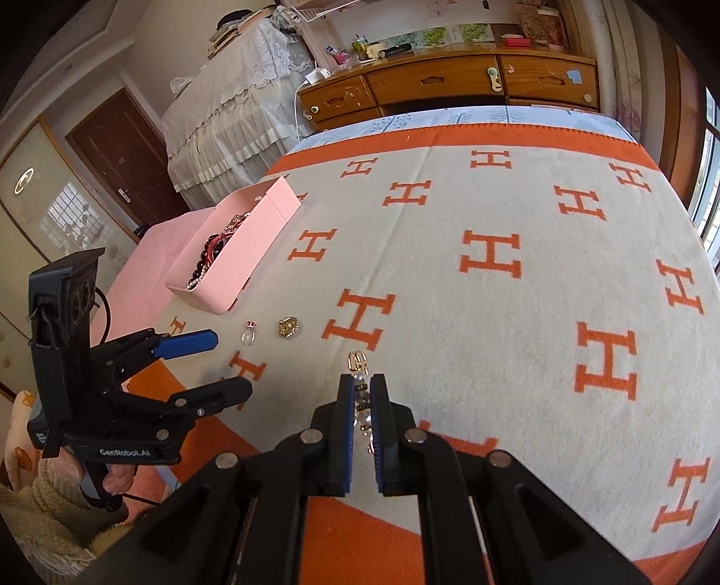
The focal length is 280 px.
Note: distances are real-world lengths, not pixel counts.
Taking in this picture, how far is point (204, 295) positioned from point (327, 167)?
26.3 centimetres

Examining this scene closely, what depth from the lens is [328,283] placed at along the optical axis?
231 mm

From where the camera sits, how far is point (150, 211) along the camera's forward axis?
230.4 cm

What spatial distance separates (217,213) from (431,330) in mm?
355

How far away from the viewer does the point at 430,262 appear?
0.664 feet

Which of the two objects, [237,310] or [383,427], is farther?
[237,310]

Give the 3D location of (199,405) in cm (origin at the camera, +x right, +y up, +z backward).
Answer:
(-9.4, -5.5, -13.2)

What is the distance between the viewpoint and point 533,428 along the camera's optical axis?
115 millimetres

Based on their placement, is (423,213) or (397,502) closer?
(397,502)

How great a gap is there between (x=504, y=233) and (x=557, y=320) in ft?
0.276

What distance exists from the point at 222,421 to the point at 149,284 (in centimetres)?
98.0

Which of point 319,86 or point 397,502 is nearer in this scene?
point 397,502

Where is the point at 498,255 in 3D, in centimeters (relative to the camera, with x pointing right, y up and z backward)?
(10.1, 4.0, -18.1)

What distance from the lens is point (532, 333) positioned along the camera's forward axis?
5.62 inches

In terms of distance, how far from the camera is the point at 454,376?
14.9cm

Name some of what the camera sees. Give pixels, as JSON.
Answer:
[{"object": "beaded safety-pin brooch", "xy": [361, 396]}]

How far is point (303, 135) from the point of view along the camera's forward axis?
1.122 metres

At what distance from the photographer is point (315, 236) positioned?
0.920 ft
